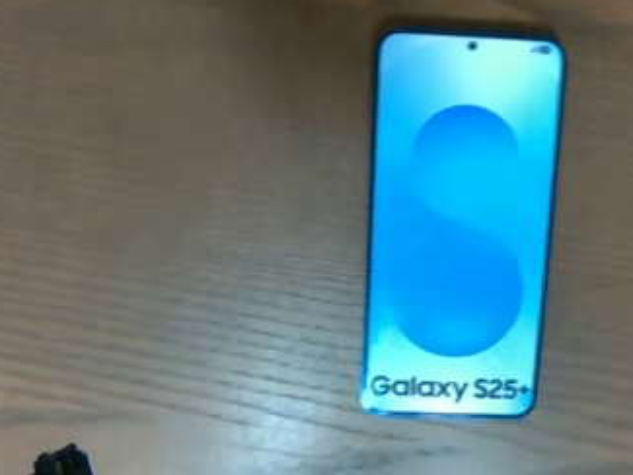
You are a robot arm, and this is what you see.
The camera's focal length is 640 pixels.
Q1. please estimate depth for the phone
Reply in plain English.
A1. About 24.6 cm.

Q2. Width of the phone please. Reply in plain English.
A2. That'd be about 7.4 cm.

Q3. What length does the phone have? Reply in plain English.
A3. 15.5 cm end to end.

